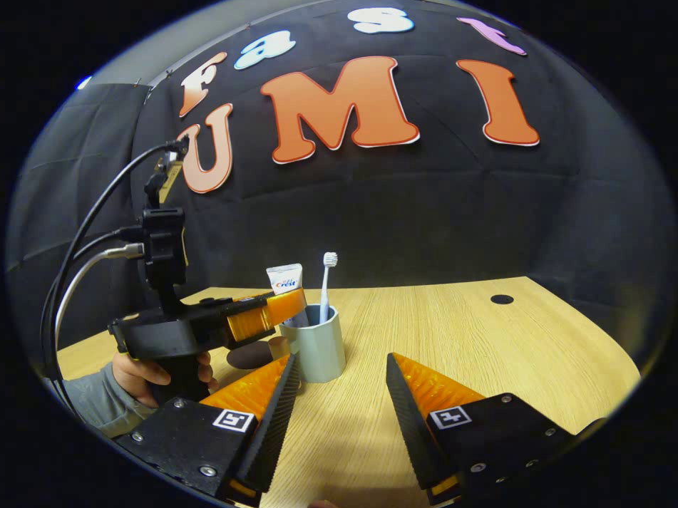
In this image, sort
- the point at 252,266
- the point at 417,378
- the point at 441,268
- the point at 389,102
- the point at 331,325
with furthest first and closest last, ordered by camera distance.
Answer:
1. the point at 252,266
2. the point at 441,268
3. the point at 389,102
4. the point at 331,325
5. the point at 417,378

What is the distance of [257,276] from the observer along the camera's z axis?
2.302ft

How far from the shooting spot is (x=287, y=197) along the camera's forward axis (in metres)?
0.56

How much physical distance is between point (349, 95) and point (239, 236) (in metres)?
0.54

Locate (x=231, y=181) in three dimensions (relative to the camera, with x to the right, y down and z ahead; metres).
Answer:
(-0.310, -0.241, 0.581)

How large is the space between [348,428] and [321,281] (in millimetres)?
496

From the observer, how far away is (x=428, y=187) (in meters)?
0.46

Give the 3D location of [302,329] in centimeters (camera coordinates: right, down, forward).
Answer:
(-3.8, 8.9, 22.6)

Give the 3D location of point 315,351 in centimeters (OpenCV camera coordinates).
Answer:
(-2.6, 12.2, 23.2)

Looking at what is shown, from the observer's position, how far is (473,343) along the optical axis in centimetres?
27.4

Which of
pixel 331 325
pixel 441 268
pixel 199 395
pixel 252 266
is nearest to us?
pixel 199 395

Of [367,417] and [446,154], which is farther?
[446,154]

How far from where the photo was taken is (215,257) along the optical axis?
722mm

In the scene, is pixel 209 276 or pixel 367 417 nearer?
pixel 367 417

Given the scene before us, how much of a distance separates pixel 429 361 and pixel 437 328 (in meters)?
0.10

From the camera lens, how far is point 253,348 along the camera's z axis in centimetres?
33.2

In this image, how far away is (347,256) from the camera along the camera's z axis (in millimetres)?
587

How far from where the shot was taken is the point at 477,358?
0.775ft

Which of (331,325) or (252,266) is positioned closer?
(331,325)

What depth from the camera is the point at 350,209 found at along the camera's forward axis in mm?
531

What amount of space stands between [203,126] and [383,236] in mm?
674

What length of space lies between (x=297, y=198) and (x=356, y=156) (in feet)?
0.61

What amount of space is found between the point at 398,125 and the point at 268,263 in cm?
54.8
